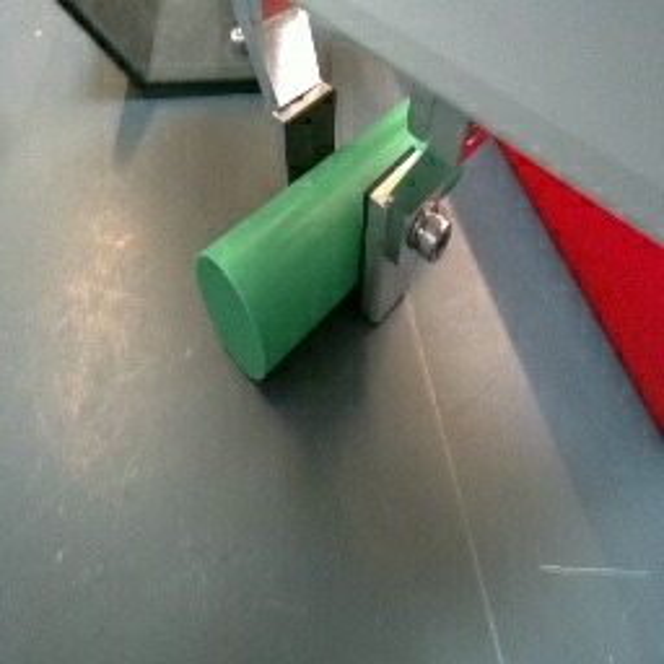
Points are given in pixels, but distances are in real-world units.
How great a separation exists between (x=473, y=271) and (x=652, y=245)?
5.3 centimetres

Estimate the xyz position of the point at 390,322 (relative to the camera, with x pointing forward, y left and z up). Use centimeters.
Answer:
(14.0, -2.3, 0.2)

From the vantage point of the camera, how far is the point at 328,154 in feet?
0.530

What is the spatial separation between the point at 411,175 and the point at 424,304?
0.038m

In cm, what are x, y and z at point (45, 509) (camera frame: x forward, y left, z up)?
(10.6, 7.4, -3.5)

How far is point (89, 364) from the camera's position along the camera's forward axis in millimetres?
127

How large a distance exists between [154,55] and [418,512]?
203mm

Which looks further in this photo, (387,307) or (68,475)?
(387,307)

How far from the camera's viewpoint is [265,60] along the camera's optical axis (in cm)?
13.5

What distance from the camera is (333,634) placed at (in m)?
0.096

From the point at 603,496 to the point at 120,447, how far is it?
0.454ft

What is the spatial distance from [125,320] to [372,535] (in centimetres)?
9.5

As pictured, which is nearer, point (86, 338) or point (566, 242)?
point (86, 338)

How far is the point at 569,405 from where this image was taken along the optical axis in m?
0.128

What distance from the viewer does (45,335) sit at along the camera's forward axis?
131 mm

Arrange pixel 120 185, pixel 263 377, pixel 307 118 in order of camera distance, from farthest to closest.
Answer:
pixel 120 185, pixel 307 118, pixel 263 377

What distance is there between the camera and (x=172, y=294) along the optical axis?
0.141 meters

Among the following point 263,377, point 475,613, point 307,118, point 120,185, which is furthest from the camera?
point 120,185

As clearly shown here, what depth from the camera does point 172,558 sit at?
102 mm

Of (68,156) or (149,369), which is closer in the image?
(149,369)

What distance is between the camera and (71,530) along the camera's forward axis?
0.104 metres

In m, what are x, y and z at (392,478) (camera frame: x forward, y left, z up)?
(0.114, -0.019, -0.031)

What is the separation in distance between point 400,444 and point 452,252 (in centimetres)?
6.7
